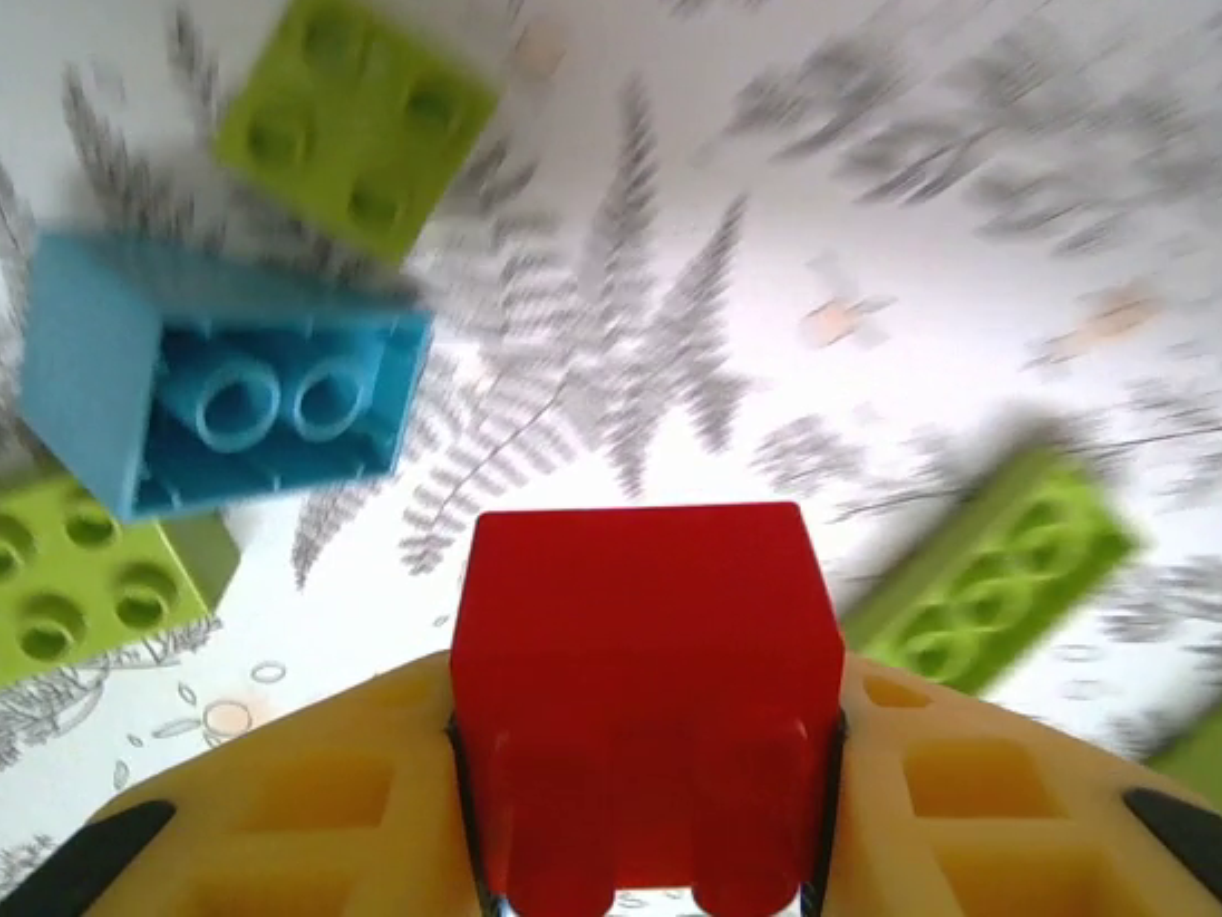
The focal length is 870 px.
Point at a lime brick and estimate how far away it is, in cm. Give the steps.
Pixel: (1031, 543)
Endpoints: (938, 529), (1038, 635)
Size in pixels = sqrt((1038 - 938)^2 + (635 - 529)^2) = 146 px
Real size: about 3.3 cm
Depth = focal length * real size / size in pixels = 870 * 3.3 / 146 = 19.7 cm
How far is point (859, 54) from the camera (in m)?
0.153
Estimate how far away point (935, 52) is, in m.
0.155
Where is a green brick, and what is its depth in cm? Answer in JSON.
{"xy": [30, 583], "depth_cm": 14.0}
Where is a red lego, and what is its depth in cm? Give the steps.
Pixel: (658, 761)
Endpoints: (456, 710), (839, 710)
Size in pixels = 839 - 456 = 383 px
Real size: about 3.2 cm
Depth = focal length * real size / size in pixels = 870 * 3.2 / 383 = 7.3 cm
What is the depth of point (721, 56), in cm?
15.0
